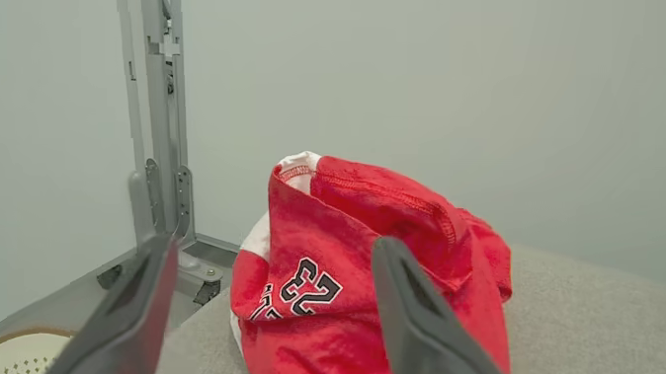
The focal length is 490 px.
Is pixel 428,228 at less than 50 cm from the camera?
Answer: Yep
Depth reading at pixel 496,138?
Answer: About 79.2 cm
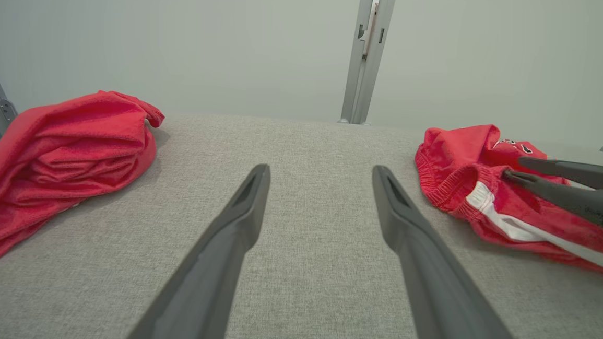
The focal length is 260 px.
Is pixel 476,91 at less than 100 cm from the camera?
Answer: Yep
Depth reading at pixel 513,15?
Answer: About 59.6 cm
